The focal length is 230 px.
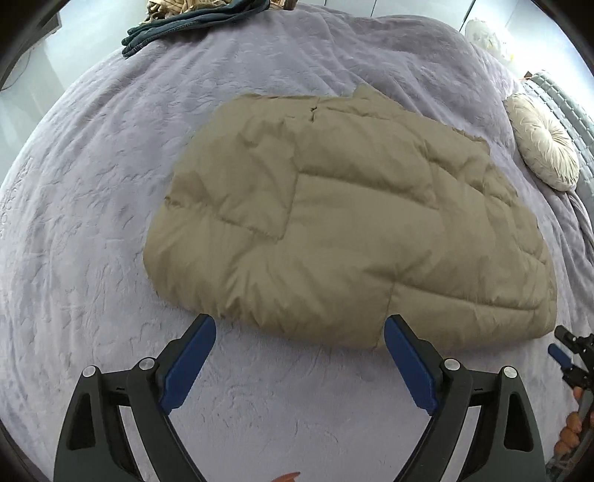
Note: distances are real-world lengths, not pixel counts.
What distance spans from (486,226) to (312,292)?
0.176m

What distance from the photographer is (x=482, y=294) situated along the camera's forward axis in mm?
147

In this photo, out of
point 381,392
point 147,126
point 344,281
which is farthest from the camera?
point 147,126

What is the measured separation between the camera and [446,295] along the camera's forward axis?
0.487 ft

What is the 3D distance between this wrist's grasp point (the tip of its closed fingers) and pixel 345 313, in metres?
0.037

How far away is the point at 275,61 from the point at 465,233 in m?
0.441

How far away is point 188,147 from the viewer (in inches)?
7.64

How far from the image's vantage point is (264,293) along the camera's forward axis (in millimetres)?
156

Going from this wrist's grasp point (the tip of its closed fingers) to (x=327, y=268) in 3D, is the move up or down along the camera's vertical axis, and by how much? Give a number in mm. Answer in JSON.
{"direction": "up", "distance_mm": 24}

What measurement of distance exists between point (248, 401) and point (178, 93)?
42.4cm

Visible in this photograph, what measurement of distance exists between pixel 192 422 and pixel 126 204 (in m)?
0.229

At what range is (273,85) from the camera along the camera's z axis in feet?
0.973

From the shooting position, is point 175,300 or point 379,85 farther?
point 379,85

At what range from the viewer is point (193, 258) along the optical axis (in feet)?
0.519

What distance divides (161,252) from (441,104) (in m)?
0.594

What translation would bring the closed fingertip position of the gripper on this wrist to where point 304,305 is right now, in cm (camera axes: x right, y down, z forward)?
(0.5, 0.0, 2.0)

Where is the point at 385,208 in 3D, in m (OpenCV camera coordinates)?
(0.064, -0.033, 0.159)

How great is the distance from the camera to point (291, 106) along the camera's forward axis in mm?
214

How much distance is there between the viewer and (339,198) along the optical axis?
16.9 cm

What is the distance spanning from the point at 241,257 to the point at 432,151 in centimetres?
20.1

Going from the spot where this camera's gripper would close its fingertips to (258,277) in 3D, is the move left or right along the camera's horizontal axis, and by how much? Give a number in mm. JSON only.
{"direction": "left", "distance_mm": 28}

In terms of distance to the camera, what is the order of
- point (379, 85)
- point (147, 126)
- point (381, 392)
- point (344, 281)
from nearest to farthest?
point (344, 281) → point (381, 392) → point (147, 126) → point (379, 85)

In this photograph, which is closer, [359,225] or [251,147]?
[359,225]

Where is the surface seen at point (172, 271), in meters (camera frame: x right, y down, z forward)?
(-0.096, 0.014, 0.157)

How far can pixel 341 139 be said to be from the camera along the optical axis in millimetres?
177

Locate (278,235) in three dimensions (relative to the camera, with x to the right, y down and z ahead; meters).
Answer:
(-0.015, -0.013, 0.172)

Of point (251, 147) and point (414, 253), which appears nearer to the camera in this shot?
point (414, 253)
